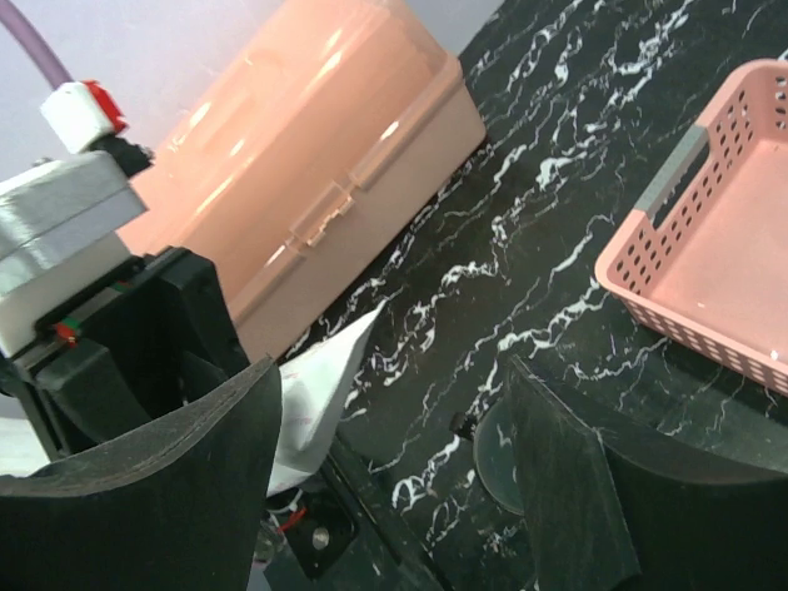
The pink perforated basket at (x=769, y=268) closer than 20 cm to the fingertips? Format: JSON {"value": false}
